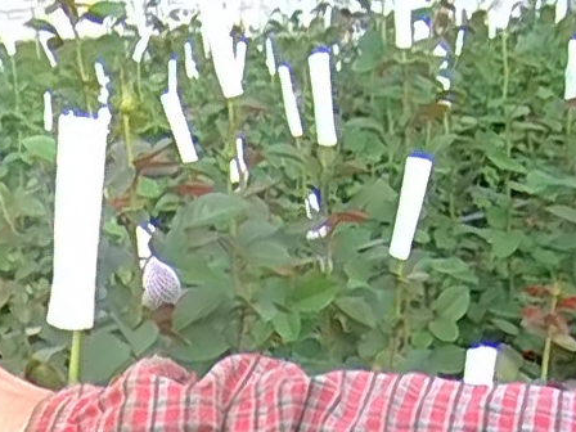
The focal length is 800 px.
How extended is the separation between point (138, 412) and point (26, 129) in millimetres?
2199

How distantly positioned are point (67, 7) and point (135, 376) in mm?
819

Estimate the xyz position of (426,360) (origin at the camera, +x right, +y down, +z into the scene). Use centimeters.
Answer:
(13.9, 14.5, 80.3)

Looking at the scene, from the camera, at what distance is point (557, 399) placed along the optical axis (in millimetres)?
292

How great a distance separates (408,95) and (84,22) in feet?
1.382

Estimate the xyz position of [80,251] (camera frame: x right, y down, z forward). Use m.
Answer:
(-0.099, 0.017, 0.383)

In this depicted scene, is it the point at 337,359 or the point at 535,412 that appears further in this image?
the point at 337,359

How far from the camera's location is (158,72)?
100.32 inches

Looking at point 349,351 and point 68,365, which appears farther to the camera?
point 349,351

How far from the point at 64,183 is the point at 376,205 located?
26.44 inches

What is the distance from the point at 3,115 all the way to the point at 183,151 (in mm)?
1455

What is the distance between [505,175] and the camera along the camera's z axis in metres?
1.200

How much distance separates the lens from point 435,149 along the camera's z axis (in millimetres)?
1199

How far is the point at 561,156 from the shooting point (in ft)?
4.598

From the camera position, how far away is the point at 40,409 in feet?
1.058

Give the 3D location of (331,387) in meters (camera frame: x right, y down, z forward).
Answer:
(0.017, 0.066, 0.309)

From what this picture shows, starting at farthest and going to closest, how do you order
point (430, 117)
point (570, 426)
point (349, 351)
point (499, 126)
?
point (499, 126) > point (430, 117) > point (349, 351) > point (570, 426)

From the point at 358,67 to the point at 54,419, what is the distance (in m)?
1.001

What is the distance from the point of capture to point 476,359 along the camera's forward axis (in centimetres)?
59.0

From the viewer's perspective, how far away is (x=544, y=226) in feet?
3.947

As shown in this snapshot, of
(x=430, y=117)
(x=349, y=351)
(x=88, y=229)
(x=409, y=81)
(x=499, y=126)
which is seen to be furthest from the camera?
(x=499, y=126)

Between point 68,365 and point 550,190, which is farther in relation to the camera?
point 550,190

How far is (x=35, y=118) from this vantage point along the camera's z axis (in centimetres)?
233.2
